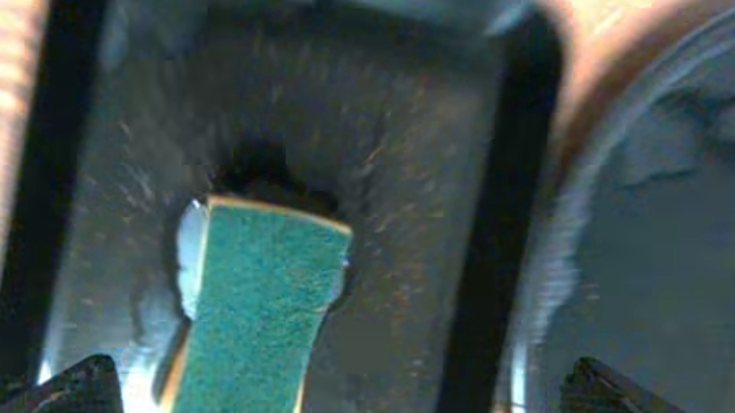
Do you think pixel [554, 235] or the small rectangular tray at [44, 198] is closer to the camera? The small rectangular tray at [44, 198].
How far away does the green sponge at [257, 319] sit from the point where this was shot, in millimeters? 202 mm.
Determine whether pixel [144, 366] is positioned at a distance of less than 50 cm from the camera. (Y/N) Y.
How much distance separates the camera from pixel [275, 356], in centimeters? 20.3 cm.
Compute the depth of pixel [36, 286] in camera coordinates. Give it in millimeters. 196 mm.
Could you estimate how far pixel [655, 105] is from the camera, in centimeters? 26.4 cm.
